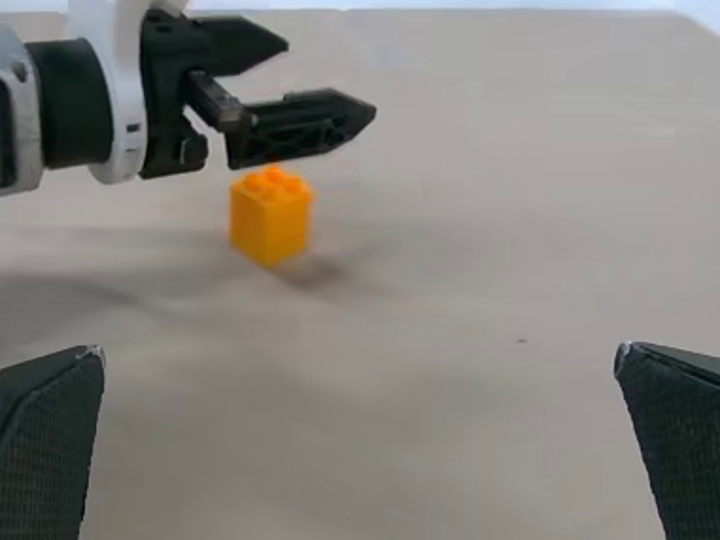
* **Euclidean the point at (284,182)–the orange cube at (273,210):** 17 mm
* **camera-to-point at (167,380) distance:** 302 mm
